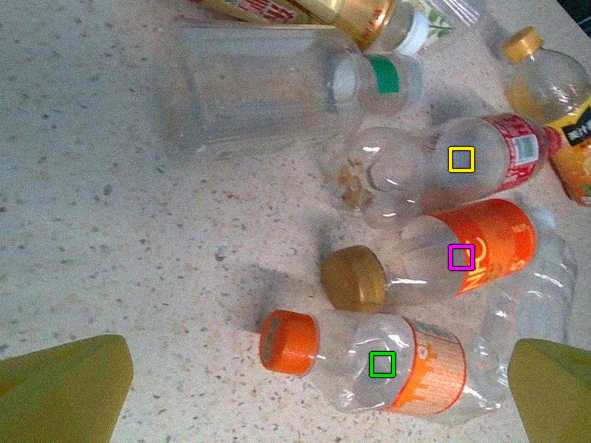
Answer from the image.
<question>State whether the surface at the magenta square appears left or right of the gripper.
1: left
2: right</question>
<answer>2: right</answer>
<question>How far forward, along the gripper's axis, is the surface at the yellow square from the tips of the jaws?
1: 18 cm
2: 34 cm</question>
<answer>1: 18 cm</answer>
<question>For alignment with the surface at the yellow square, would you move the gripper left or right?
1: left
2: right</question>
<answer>2: right</answer>
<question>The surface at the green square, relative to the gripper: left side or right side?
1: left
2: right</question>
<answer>2: right</answer>
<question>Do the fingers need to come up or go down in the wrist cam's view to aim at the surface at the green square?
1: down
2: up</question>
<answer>1: down</answer>
